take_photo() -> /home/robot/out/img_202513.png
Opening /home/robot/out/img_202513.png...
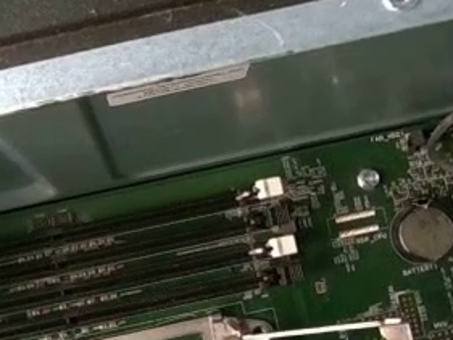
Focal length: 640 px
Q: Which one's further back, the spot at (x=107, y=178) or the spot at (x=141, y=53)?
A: The more distant is the spot at (x=107, y=178).
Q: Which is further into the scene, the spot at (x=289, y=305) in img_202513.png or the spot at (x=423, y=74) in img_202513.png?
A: It would be the spot at (x=289, y=305) in img_202513.png.
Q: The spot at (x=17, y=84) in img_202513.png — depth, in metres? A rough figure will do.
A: 0.09m, roughly.
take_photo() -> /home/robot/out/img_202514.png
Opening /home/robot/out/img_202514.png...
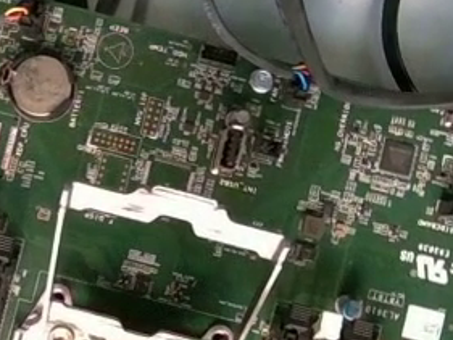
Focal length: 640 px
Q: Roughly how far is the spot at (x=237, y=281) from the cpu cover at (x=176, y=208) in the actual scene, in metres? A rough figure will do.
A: Looks like 0.03m.
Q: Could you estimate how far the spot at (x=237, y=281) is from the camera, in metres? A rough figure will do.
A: About 0.21m.
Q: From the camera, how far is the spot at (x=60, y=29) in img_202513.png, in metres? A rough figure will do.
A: Around 0.09m.
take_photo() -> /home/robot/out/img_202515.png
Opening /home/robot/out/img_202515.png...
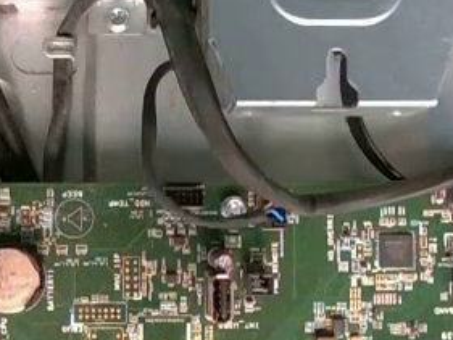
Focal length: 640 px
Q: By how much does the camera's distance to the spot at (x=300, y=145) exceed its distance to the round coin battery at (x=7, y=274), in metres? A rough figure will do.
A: The spot at (x=300, y=145) is farther by 0.04m.
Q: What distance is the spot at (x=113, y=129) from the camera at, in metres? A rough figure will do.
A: It's 0.22m away.
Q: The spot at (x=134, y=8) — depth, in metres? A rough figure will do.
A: That's 0.22m.
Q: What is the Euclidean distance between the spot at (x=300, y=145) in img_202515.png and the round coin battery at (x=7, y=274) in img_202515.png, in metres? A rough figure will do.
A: About 0.11m apart.
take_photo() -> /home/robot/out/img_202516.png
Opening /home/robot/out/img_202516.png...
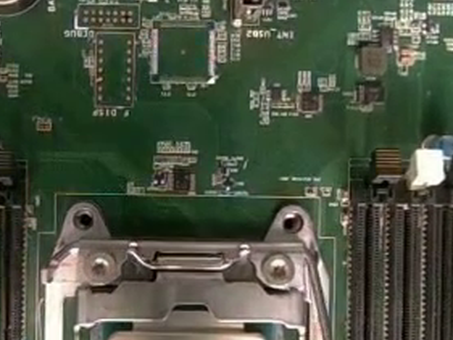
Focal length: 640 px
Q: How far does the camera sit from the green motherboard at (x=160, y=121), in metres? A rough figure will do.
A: Around 0.17m.
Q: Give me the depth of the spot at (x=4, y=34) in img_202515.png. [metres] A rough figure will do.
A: Close to 0.22m.
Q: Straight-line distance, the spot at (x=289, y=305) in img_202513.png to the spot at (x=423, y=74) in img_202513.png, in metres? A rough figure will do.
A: Estimated: 0.10m.
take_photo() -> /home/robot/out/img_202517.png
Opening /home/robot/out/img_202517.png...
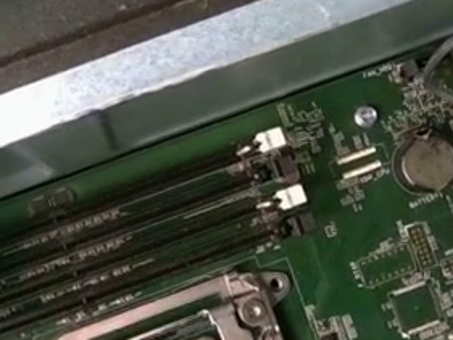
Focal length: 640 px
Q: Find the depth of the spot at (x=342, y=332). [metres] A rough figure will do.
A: Its depth is about 0.24m.
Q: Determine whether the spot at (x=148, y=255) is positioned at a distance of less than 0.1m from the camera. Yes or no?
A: No.
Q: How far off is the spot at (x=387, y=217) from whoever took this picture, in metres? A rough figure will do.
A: Close to 0.24m.
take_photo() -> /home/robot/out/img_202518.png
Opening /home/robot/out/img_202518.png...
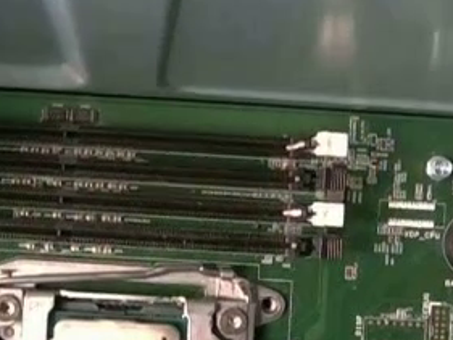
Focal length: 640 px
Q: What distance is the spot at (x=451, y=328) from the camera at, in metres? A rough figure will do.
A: Around 0.21m.
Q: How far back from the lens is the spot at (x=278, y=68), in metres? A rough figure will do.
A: Close to 0.17m.
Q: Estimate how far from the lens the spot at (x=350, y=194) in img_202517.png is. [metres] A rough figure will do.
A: Close to 0.24m.
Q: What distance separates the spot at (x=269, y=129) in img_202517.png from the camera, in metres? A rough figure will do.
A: 0.24m or so.
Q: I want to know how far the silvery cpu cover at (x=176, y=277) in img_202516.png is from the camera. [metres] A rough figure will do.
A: It's about 0.16m away.
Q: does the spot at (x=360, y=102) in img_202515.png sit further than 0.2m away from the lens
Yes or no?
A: No.
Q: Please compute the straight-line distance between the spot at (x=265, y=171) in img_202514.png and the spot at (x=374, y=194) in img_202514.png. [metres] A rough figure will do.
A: I get 0.04m.
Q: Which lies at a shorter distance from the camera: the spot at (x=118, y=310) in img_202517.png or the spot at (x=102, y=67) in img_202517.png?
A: The nearer one is the spot at (x=102, y=67) in img_202517.png.
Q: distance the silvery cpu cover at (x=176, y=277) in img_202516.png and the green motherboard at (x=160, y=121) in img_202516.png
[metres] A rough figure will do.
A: They're about 0.04m apart.
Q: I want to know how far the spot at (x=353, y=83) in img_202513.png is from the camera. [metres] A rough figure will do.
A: Approximately 0.16m.
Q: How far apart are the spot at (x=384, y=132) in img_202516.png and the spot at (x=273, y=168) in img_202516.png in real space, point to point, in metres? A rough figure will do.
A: Roughly 0.03m in a straight line.
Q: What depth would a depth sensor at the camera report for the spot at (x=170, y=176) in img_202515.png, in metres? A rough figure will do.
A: The camera is 0.22m from the spot at (x=170, y=176) in img_202515.png.
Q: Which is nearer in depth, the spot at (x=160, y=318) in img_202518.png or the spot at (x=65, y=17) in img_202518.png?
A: I'd say the spot at (x=65, y=17) in img_202518.png.
